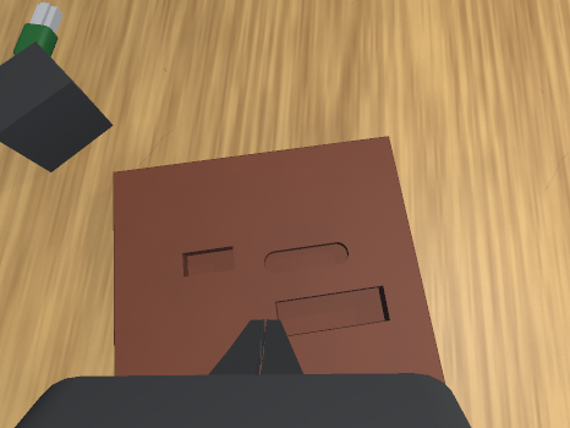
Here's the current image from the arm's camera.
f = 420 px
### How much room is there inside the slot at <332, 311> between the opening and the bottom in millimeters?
12

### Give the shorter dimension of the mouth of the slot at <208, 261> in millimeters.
11

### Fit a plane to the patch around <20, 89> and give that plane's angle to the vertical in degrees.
90

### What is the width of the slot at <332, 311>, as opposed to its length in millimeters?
15

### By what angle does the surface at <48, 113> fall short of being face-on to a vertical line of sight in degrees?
90

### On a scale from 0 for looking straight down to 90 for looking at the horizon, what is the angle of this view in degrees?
14

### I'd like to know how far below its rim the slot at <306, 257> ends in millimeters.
5

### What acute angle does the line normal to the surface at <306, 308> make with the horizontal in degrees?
90

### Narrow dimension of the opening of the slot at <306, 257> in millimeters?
10

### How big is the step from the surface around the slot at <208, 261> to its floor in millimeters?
9

